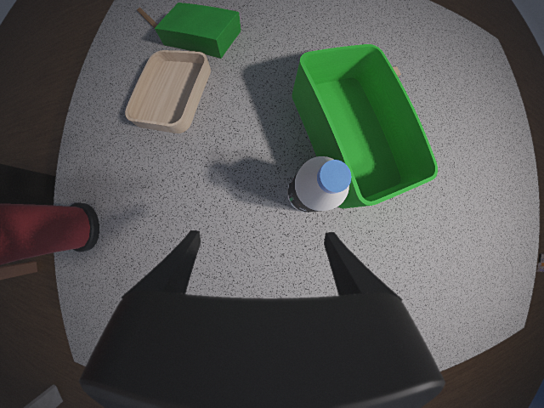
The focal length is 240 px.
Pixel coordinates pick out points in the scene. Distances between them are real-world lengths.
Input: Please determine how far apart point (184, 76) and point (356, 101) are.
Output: 31 cm.
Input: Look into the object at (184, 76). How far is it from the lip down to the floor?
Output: 3 cm.
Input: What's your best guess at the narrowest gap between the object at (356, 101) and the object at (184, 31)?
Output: 15 cm.
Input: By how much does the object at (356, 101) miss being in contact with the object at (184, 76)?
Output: 15 cm.
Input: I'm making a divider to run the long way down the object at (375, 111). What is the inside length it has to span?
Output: 21 cm.
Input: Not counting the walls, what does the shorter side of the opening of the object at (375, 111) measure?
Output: 13 cm.
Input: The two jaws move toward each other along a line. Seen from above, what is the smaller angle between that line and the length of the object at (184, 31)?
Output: 23°.
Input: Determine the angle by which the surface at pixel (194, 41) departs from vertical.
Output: 0°.
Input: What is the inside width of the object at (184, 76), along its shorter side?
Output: 11 cm.
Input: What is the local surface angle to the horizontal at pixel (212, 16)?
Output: 0°.
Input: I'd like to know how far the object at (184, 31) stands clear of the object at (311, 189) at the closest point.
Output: 26 cm.
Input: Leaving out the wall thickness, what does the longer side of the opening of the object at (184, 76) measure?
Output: 14 cm.
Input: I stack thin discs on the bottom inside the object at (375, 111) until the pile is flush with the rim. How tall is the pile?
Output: 9 cm.
